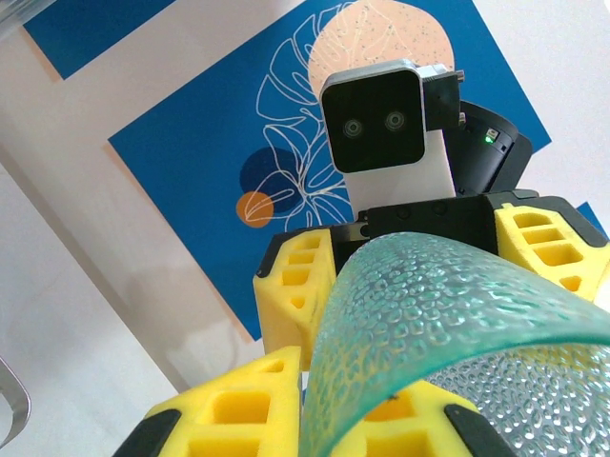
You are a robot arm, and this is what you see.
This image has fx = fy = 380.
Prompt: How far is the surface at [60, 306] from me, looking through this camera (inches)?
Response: Approximately 18.8 in.

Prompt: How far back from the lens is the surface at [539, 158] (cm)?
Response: Approximately 63.1 cm.

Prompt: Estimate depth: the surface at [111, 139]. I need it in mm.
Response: Approximately 599 mm.

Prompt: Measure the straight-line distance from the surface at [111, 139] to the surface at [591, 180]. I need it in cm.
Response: Approximately 80.7 cm.

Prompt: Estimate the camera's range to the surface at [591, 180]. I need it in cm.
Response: Approximately 63.8 cm.

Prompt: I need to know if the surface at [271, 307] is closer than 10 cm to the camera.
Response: Nope.

